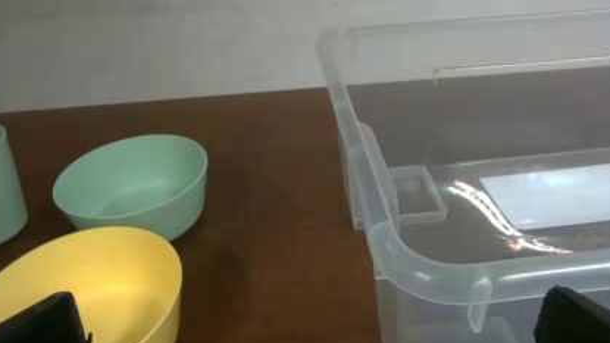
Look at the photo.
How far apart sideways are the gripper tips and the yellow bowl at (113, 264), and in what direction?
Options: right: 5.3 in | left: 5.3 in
left: 5.3 in
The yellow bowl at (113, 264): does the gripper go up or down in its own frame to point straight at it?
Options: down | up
down
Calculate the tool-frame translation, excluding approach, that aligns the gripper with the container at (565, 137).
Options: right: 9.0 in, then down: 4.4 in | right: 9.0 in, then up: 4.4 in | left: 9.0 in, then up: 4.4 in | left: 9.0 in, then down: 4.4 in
right: 9.0 in, then down: 4.4 in
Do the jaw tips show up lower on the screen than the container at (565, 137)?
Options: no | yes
yes
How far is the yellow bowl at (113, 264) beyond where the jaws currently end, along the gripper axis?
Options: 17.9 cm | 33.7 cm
17.9 cm
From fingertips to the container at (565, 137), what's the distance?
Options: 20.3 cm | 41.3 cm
41.3 cm
